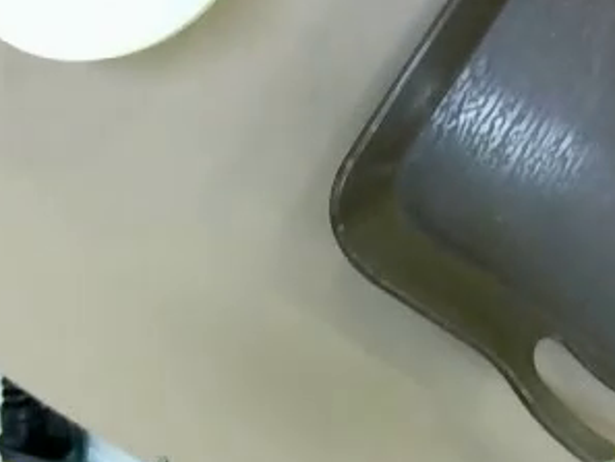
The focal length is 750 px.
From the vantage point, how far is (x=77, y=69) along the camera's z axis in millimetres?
286

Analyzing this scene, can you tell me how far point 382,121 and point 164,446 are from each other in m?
0.172

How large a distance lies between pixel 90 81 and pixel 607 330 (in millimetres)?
230

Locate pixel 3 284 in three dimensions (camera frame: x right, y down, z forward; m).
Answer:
(-0.133, 0.022, 0.309)

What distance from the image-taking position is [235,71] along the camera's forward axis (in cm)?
28.1

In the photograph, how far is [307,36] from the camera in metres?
0.275

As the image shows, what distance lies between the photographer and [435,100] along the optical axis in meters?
0.272

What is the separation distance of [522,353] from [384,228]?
0.071 metres

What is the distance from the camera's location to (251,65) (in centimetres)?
27.9

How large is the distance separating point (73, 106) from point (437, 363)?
0.589ft

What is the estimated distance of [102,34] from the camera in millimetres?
231

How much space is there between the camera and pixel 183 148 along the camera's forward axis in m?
0.289

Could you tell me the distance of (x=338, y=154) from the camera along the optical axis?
28.4cm

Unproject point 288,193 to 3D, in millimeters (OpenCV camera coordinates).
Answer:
(-7, -14, 289)

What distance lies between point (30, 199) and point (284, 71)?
118 mm

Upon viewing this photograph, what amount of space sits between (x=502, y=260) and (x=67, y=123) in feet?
0.592

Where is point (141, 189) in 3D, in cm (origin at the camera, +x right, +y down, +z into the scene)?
(-6.6, -1.7, 29.4)

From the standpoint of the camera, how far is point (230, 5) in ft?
0.903
